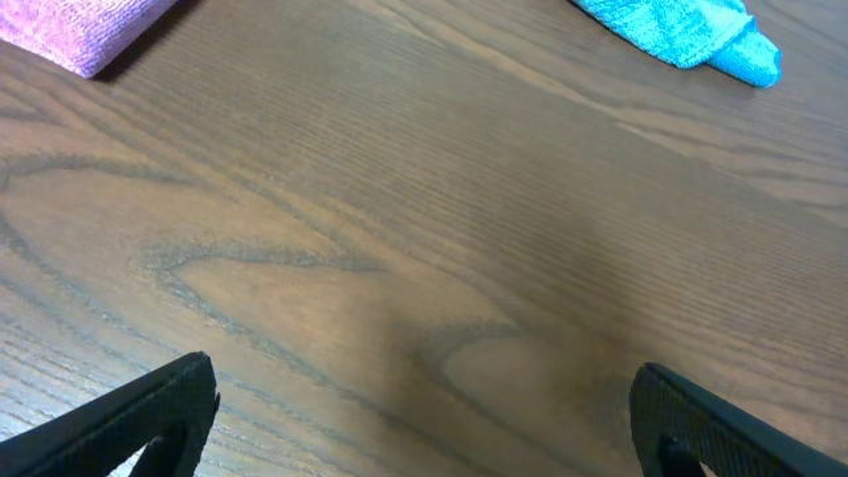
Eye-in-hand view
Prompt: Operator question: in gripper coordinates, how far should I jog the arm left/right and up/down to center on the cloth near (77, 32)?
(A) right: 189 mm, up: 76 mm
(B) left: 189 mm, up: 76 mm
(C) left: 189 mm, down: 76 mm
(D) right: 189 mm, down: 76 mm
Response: (B) left: 189 mm, up: 76 mm

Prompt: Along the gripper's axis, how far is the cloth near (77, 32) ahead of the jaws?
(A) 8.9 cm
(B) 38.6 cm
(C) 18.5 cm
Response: (C) 18.5 cm

